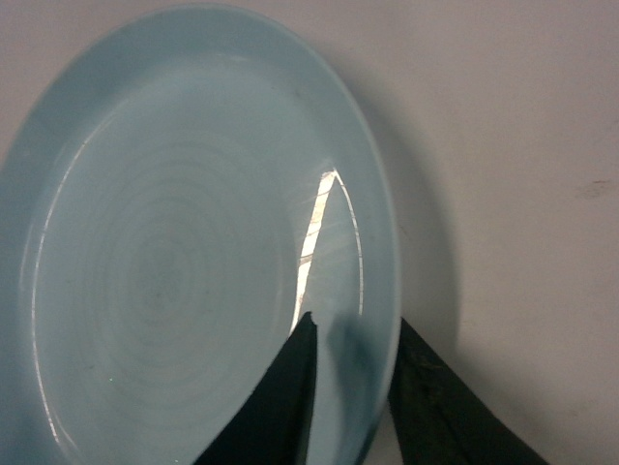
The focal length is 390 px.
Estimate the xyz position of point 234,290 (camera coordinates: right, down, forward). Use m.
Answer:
(-0.025, 0.015, 0.120)

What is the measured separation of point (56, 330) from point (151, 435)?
6.5cm

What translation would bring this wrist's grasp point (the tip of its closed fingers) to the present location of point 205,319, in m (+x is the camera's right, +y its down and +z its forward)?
(-0.044, 0.002, 0.022)

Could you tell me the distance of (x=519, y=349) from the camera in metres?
0.091

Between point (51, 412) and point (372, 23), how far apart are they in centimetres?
18.3

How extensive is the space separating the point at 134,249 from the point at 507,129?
12.6cm

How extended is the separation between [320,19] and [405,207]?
0.065m

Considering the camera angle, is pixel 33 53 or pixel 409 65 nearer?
pixel 409 65

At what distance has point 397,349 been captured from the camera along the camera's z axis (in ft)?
0.287

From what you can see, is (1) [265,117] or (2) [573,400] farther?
(1) [265,117]

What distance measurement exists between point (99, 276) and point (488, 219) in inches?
5.45

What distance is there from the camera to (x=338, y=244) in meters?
0.105

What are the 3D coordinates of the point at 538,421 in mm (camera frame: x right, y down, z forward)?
(51, 41, 88)

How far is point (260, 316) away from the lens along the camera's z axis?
11.5cm

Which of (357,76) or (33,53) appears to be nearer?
(357,76)

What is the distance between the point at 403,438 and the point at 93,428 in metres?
0.119

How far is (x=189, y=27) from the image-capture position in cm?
12.8

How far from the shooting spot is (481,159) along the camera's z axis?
9.7 centimetres

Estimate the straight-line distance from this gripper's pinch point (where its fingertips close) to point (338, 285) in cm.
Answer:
1.2

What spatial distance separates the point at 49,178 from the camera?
0.546ft

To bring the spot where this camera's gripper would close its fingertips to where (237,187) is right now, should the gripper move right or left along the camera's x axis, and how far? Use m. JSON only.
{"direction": "left", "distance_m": 0.034}

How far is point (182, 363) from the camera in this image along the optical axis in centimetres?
12.6

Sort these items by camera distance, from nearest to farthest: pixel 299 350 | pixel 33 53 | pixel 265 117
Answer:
1. pixel 299 350
2. pixel 265 117
3. pixel 33 53

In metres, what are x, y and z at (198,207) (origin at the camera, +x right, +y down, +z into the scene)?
(-0.039, -0.011, 0.129)

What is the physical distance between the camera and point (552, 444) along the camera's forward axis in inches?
3.40

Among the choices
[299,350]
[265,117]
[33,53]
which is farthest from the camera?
[33,53]

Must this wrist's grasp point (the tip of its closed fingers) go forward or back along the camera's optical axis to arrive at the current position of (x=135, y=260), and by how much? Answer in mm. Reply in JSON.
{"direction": "forward", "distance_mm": 39}
